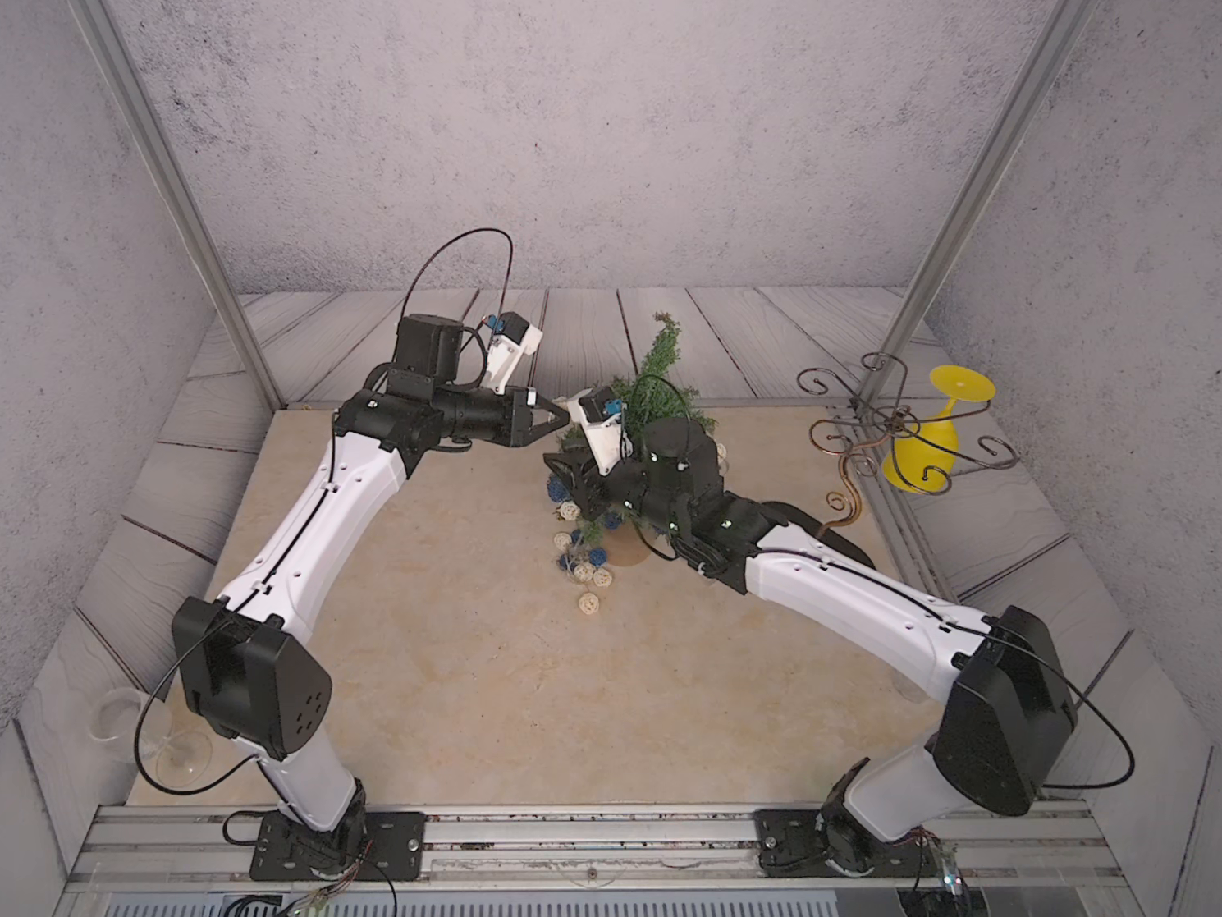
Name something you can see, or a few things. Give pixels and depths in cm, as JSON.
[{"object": "aluminium mounting rail", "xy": [485, 855], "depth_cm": 74.2}, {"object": "black metal glass rack", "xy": [874, 402], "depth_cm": 124.2}]
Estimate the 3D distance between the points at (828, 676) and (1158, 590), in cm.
37.8
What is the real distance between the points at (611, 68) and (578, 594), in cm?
74.4
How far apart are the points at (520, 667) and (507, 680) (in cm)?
2.5
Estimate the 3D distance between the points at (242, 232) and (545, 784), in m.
0.936
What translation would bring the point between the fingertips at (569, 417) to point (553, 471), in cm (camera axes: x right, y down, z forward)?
-1.9, 6.5, 0.7
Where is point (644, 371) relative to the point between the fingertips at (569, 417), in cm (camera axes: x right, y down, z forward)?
9.2, -5.6, 1.0
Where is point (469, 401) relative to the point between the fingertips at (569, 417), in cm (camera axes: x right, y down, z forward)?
-11.1, -1.3, -8.5
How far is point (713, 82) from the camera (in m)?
0.838
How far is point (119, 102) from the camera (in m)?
0.817
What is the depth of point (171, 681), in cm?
88.7
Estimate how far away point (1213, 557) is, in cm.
62.3
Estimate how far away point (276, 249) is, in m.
1.022
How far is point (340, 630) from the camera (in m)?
0.933
